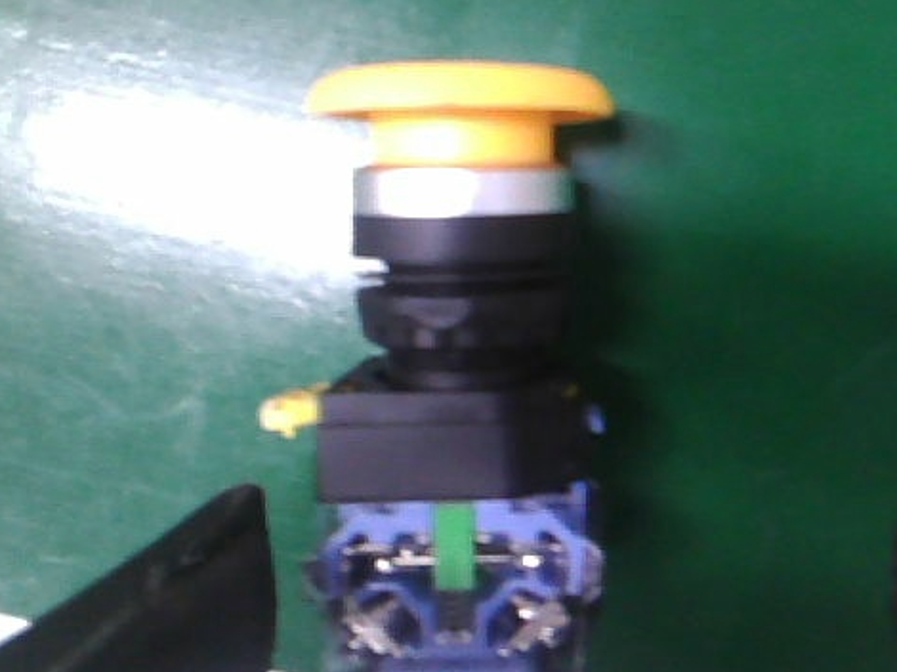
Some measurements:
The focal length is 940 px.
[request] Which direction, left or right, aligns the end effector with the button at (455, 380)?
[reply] Left, as far as I can tell.
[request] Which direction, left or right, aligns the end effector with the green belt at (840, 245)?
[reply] Right, as far as I can tell.
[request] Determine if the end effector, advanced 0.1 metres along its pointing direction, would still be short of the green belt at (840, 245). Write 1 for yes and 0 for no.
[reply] 0
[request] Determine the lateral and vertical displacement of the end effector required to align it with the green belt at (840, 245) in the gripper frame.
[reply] Move 0.036 metres right and 0.028 metres up.
